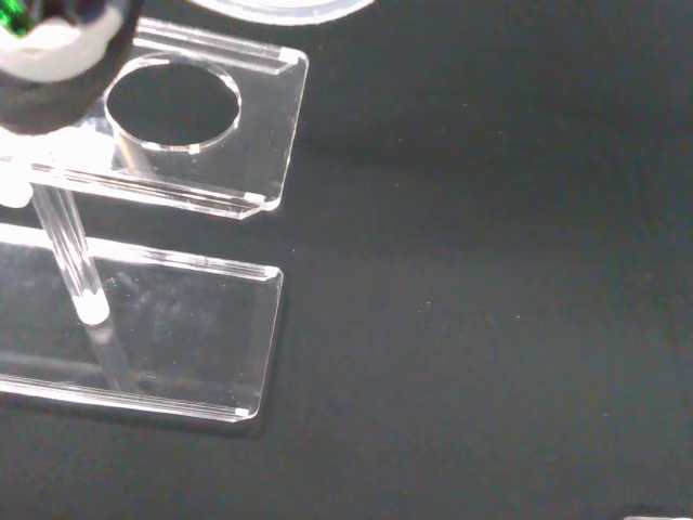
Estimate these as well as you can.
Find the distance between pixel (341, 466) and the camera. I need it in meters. 0.359
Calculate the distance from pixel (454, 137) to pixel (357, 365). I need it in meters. 0.207
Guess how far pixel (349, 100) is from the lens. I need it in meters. 0.510
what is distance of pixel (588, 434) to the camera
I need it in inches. 15.3
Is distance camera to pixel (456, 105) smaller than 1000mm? yes
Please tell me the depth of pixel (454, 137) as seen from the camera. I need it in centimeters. 50.5
